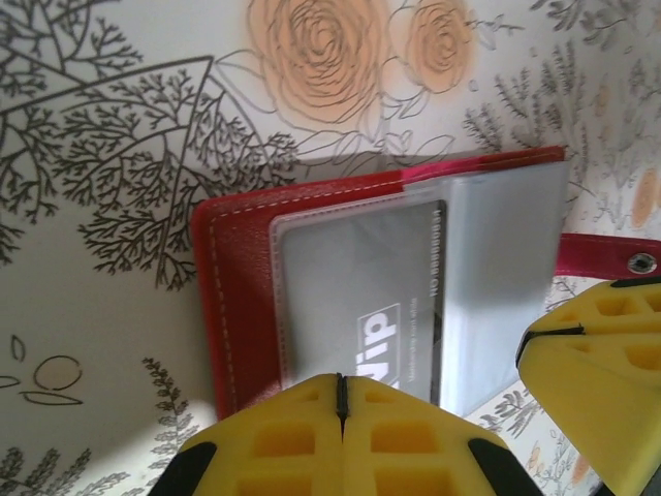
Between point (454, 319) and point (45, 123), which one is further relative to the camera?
point (454, 319)

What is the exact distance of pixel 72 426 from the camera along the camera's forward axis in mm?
79

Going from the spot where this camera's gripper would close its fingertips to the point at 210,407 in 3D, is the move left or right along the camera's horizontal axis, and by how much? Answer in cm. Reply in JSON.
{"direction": "left", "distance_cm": 3.2}

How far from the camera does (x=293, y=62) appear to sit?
0.298 feet

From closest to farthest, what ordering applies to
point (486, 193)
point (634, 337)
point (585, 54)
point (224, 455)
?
point (224, 455) → point (634, 337) → point (486, 193) → point (585, 54)

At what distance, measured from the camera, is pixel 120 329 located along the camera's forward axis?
8.1 cm

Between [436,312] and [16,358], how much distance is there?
0.107m

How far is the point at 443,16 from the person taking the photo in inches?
4.55

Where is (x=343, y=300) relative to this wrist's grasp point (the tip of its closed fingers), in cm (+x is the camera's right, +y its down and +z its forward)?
(0.1, -2.1, 1.1)

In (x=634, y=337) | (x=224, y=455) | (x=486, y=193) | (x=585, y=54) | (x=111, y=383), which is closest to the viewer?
(x=224, y=455)

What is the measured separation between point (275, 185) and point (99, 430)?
6.4 cm

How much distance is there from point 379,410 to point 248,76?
0.072m

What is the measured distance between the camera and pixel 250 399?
0.318 ft

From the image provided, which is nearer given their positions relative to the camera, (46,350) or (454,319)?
(46,350)

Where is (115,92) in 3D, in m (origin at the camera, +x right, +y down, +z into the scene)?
(-0.039, -0.028, 0.071)

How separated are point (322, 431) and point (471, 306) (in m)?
0.091

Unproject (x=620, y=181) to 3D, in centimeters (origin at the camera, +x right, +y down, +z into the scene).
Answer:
(16.3, -3.8, 22.6)

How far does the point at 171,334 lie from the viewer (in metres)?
0.088

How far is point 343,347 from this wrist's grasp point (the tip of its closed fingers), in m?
0.017

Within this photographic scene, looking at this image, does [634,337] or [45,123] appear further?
[634,337]

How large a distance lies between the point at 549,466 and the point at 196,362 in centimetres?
26.9

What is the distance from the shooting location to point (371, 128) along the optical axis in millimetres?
109

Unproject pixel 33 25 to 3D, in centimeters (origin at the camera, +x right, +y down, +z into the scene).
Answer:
(-4.7, -3.5, 6.3)

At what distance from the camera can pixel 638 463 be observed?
3.73 inches

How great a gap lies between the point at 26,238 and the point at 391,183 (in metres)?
0.081

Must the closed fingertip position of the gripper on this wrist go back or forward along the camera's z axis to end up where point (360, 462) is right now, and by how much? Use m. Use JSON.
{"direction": "back", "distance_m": 0.035}

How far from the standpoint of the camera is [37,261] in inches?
2.76
